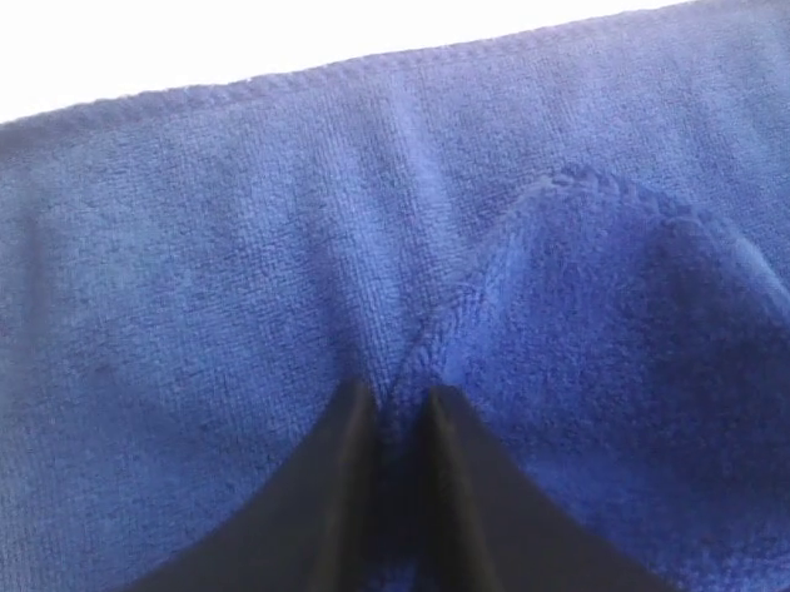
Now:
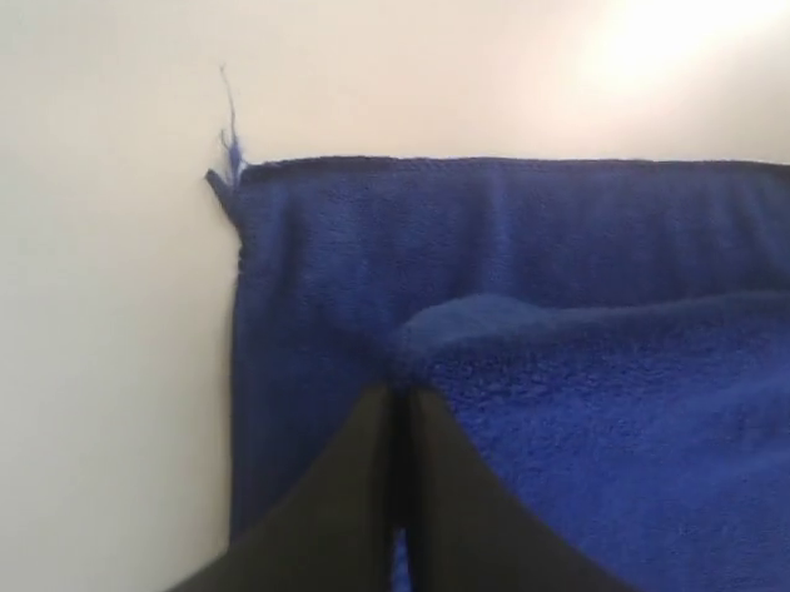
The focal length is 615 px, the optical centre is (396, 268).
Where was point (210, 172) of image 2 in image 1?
out of view
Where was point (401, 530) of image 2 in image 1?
on the gripper
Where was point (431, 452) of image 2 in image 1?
on the gripper
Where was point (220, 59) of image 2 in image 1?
out of view
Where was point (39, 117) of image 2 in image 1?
out of view
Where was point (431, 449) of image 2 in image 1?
on the gripper
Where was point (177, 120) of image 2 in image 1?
out of view
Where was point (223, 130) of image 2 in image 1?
out of view
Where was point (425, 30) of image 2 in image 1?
out of view
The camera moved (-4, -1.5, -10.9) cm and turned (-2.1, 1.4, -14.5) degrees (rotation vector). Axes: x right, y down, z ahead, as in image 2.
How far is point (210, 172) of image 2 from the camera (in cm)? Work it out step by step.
In image 1: out of view, so can't triangulate
Depth by eye ≈ 23.4 cm
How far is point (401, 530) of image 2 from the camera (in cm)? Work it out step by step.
In image 1: it moves with the camera, so can't triangulate
Depth by eye ≈ 11.2 cm
